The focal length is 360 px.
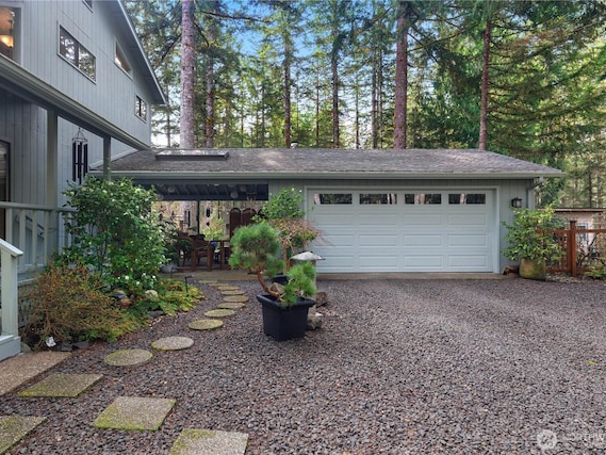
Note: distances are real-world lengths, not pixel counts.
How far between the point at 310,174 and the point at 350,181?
95 centimetres

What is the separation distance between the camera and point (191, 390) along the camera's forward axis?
8.12ft

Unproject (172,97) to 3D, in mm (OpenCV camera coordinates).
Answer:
(-6520, -6460, 17900)

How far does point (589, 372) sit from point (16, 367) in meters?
4.47

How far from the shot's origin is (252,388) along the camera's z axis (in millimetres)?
2529

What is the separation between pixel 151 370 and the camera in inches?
111

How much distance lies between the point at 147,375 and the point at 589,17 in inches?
524

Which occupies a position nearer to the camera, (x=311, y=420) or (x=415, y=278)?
(x=311, y=420)

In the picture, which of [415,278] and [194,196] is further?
[194,196]

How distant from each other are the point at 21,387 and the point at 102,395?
607 millimetres

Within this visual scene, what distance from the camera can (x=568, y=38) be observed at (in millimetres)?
10849

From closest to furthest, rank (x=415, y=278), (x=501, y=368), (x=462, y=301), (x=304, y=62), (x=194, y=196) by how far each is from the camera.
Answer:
1. (x=501, y=368)
2. (x=462, y=301)
3. (x=415, y=278)
4. (x=194, y=196)
5. (x=304, y=62)

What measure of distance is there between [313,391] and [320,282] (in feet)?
14.8

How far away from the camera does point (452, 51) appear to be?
11844mm

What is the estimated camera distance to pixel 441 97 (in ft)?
44.7

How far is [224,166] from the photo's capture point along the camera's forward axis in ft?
25.6

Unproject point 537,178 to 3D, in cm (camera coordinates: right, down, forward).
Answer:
(503, -105, 794)

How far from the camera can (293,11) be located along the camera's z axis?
11.8 meters

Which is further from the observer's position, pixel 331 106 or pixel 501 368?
pixel 331 106

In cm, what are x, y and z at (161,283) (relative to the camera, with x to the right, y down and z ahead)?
(-206, 82, 522)

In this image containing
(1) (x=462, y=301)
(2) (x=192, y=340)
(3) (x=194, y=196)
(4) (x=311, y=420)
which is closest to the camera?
(4) (x=311, y=420)

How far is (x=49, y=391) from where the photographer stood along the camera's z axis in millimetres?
2366

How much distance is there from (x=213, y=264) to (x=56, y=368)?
7.21 meters
